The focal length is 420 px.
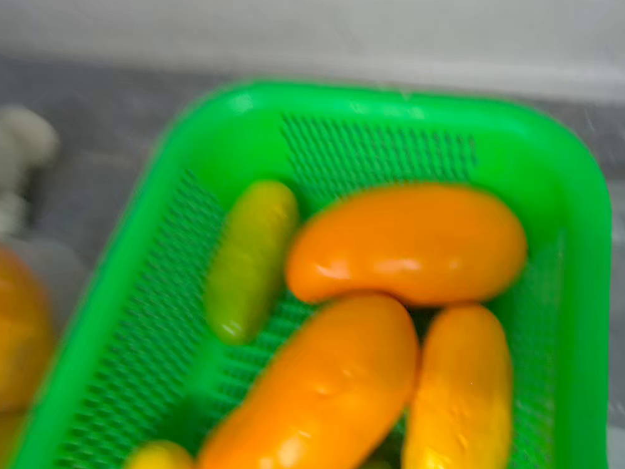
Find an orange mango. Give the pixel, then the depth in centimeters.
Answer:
(311, 403), 21.7 centimeters

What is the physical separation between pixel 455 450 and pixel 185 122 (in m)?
0.242

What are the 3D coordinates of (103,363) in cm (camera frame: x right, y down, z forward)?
(-11.6, 6.8, 23.6)

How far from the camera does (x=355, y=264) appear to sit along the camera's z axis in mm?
255

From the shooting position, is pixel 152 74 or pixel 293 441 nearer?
pixel 293 441

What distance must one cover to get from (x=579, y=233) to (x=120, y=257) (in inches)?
9.73

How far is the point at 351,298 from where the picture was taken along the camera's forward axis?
25.2cm

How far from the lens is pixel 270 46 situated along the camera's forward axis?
0.445 meters

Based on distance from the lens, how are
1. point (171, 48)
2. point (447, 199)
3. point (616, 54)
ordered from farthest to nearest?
point (171, 48), point (616, 54), point (447, 199)

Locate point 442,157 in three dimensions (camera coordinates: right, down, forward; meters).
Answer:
(0.081, -0.044, 0.262)

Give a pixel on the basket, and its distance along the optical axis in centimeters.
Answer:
(592,279), 18.6 centimeters

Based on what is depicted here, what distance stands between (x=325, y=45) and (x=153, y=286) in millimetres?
281

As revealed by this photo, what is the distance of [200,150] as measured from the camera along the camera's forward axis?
0.286 meters

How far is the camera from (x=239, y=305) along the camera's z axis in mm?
273

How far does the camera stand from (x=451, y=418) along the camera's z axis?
0.687 feet

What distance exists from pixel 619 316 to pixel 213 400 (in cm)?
28.0

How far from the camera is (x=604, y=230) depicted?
19.6cm

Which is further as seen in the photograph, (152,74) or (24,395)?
(152,74)

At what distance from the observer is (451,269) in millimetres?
236
